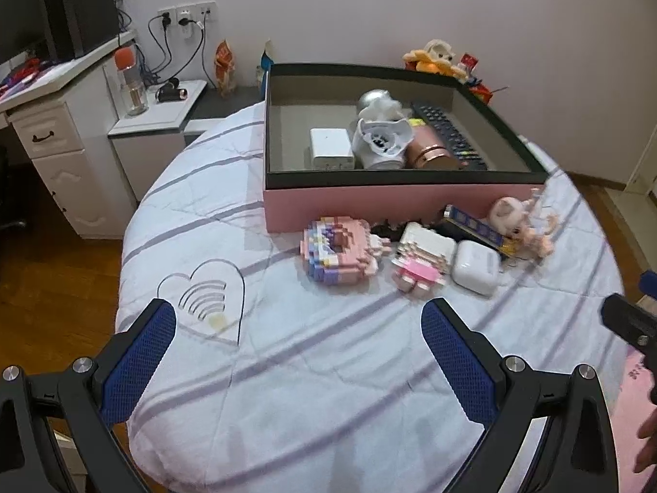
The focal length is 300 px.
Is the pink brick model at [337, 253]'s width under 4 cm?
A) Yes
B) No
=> B) No
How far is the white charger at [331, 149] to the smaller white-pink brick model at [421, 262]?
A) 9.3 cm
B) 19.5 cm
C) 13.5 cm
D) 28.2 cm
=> C) 13.5 cm
